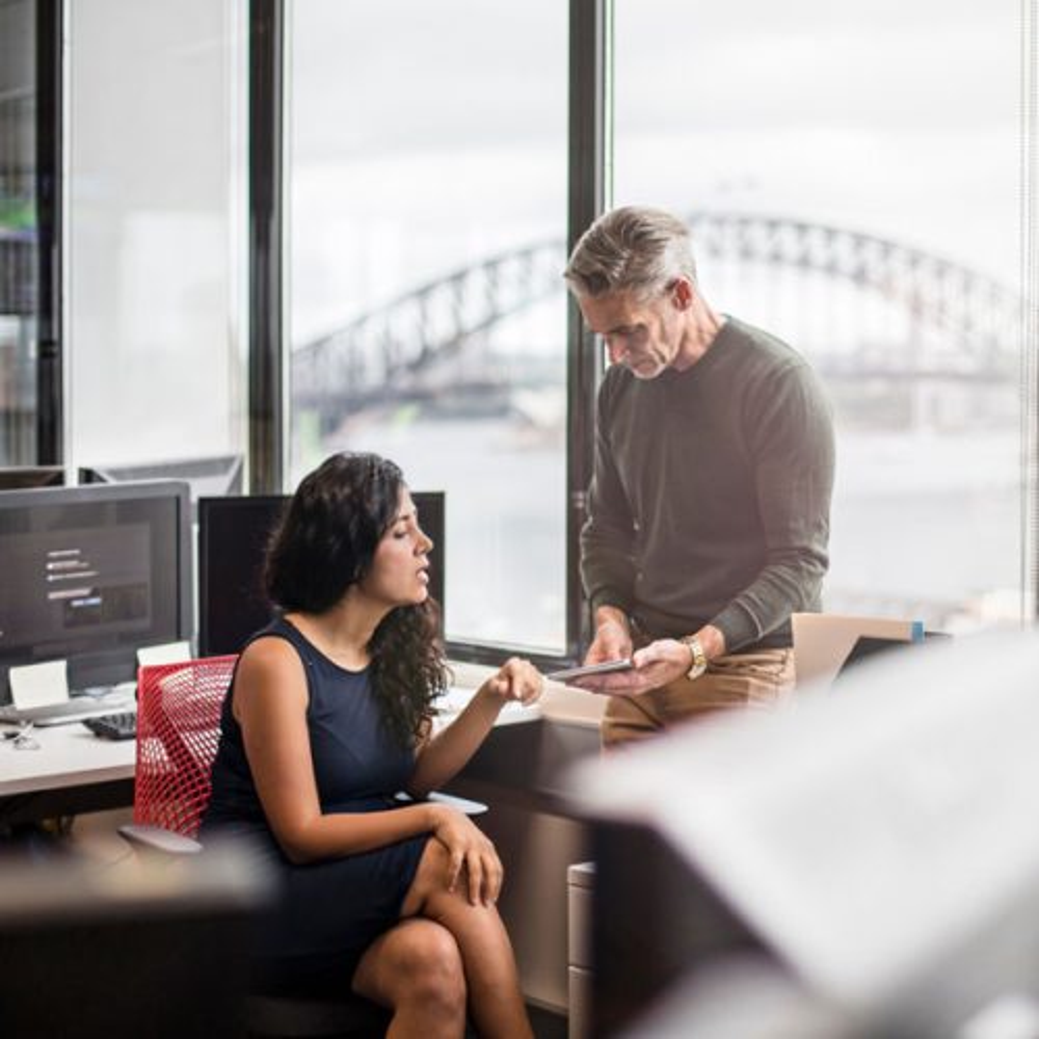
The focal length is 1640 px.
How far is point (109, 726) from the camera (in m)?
3.270
